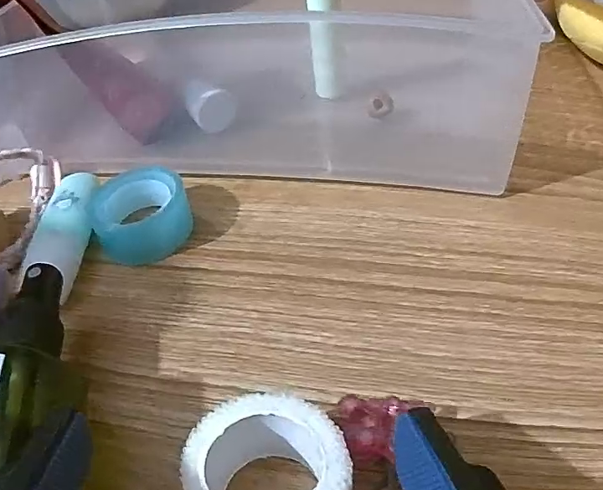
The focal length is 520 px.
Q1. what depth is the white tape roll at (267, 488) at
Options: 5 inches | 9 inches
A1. 5 inches

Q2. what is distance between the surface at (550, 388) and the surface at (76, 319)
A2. 6 inches

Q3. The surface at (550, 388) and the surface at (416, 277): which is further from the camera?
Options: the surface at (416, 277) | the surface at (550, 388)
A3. the surface at (416, 277)

